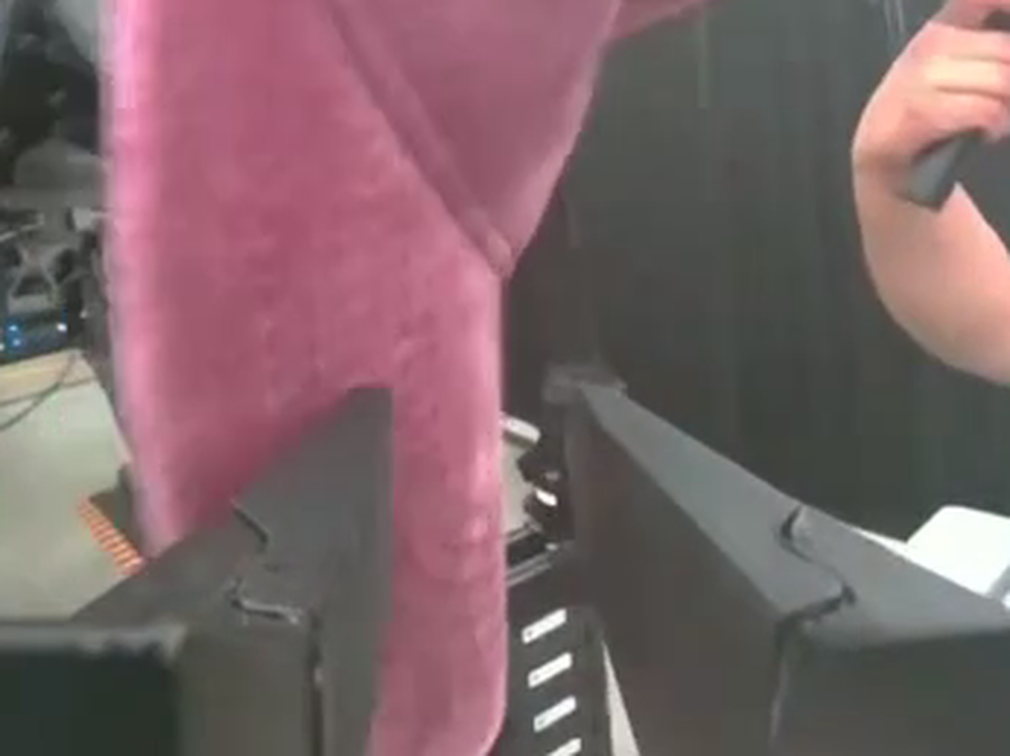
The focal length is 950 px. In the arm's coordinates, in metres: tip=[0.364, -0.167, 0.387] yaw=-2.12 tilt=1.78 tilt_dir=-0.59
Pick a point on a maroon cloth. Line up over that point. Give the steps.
Maroon cloth: at (319, 118)
Where the gripper would land: (487, 433)
Offset right in the image ≈ -0.012 m
Offset up in the image ≈ 0.002 m
Image right, in the arm's axes = (cos(yaw), sin(yaw)) = (cos(-2.12), sin(-2.12)) = (-0.522, -0.853)
Image up, in the arm's axes = (-sin(yaw), cos(yaw)) = (0.853, -0.522)
Move = offset right × image right + offset up × image up = -0.012 × (-0.522, -0.853) + 0.002 × (0.853, -0.522) = (0.008, 0.009) m
New position = tip + move = (0.364, -0.167) + (0.008, 0.009) = (0.372, -0.158) m
Distance to move = √(0.008² + 0.009²) = 0.012 m
Lined up to begin with (within 0.02 m)? 0.012 < 0.02, so yes
